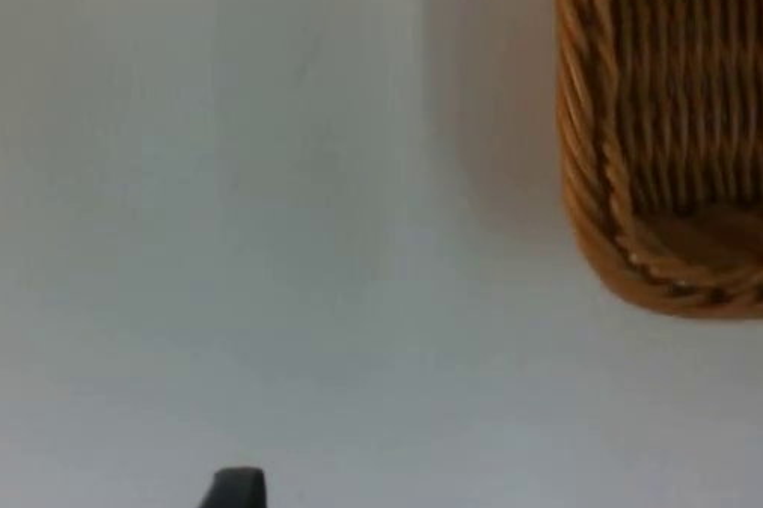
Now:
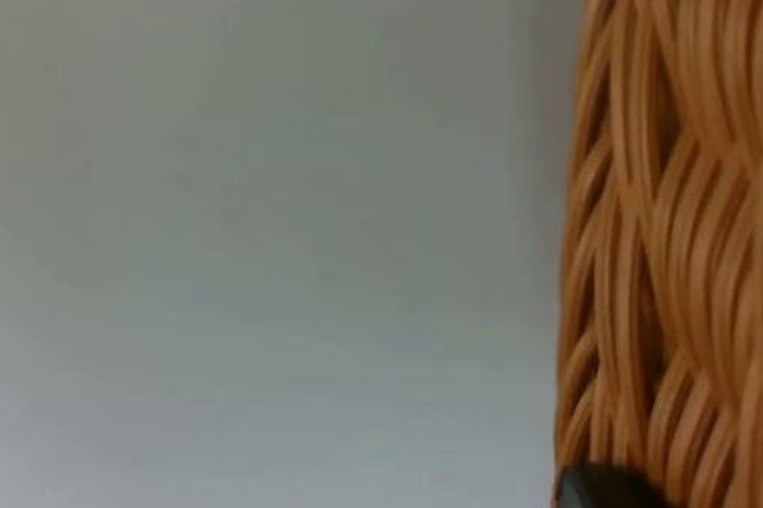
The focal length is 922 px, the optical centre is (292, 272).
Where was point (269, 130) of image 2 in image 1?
[573, 292]
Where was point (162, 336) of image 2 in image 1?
[445, 486]
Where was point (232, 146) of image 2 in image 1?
[536, 304]
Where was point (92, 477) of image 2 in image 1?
out of view
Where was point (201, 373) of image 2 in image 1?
out of view
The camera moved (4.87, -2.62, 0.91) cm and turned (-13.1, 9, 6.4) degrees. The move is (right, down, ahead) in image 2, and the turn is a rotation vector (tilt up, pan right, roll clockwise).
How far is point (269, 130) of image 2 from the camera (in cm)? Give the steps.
In image 1: (573, 292)
Lens distortion: small
Without the rotation = (573, 292) rotated by (13.1, -9, -6.4) degrees = (414, 58)
Parallax in x = 414 - 269 = 145 px
Pixels from centre = 414 - 292 = 122 px
Depth = (focal length * move right - pixels from centre * move ahead) / parallax = (922 * 4.87 - 122 * 0.91) / 145 = (4490.14 - 111.02) / 145 = 4379.12 / 145 = 30.2 cm
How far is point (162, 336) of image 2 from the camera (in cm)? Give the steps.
In image 1: (445, 486)
Lens distortion: small
Without the rotation = (445, 486) rotated by (13.1, -9, -6.4) degrees = (307, 260)
Parallax in x = 307 - 162 = 145 px
Pixels from centre = 307 - 292 = 15 px
Depth = (focal length * move right - pixels from centre * move ahead) / parallax = (922 * 4.87 - 15 * 0.91) / 145 = (4490.14 - 13.65) / 145 = 4476.49 / 145 = 30.9 cm
